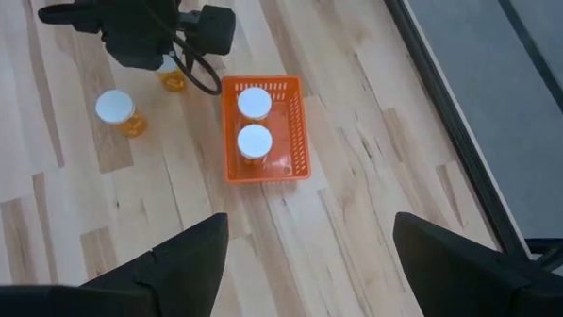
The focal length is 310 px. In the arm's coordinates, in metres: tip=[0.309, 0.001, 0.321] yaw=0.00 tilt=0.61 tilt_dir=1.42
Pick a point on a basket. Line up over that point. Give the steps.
Basket: pixel (296, 141)
Spot straight below the gripper: (264, 241)
Error right in the image ≈ 0.042 m
Error up in the image ≈ 0.141 m
Image right, in the arm's axes = (cos(yaw), sin(yaw)) = (cos(0.00), sin(0.00)) = (1.000, 0.000)
Image up, in the arm's axes = (-sin(yaw), cos(yaw)) = (0.000, 1.000)
Move = error right × image right + error up × image up = 0.042 × (1.000, 0.000) + 0.141 × (0.000, 1.000) = (0.042, 0.141) m
Target = tip + move = (0.309, 0.001) + (0.042, 0.141) = (0.351, 0.142) m
Length of the move = √(0.042² + 0.141²) = 0.147 m
Lined up to begin with (within 0.02 m)? 0.147 ≥ 0.02, so no
